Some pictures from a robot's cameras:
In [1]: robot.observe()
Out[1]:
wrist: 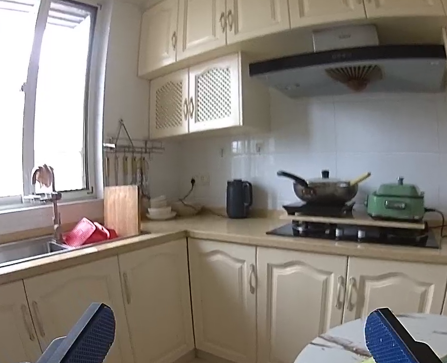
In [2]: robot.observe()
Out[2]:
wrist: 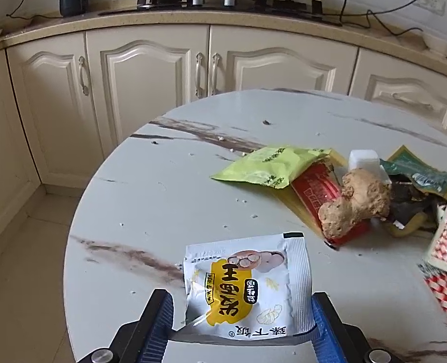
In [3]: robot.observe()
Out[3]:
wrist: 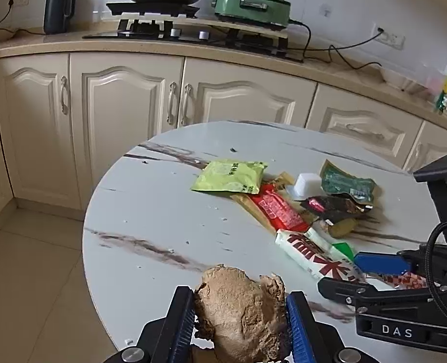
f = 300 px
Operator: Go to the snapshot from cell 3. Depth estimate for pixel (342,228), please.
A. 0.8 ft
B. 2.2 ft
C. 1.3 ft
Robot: C
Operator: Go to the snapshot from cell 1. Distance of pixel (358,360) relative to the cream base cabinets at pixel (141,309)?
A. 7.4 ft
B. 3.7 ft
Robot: B
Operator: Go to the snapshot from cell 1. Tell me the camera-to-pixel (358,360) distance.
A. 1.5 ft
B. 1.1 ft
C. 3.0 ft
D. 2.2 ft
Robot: A
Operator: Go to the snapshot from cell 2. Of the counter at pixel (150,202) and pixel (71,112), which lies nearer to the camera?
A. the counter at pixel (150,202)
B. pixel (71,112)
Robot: A
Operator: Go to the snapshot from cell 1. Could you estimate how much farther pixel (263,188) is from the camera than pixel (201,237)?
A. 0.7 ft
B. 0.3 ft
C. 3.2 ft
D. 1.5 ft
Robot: D
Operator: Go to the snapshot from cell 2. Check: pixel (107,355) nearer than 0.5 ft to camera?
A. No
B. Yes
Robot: B
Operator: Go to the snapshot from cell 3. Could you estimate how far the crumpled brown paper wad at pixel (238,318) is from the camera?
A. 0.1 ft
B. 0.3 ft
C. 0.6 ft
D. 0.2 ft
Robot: B
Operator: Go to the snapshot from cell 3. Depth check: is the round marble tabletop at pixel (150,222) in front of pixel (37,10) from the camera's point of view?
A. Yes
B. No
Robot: A
